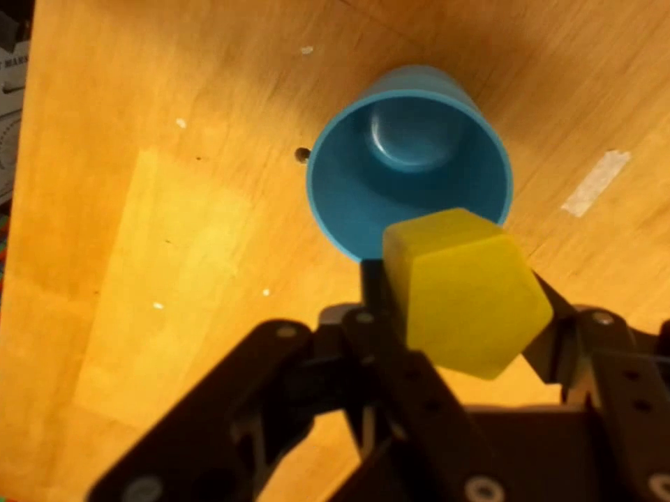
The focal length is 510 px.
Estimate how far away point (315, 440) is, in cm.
43.2
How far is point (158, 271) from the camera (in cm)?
35.2
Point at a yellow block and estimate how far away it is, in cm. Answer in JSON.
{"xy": [470, 296], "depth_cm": 13.0}
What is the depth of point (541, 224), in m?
0.29
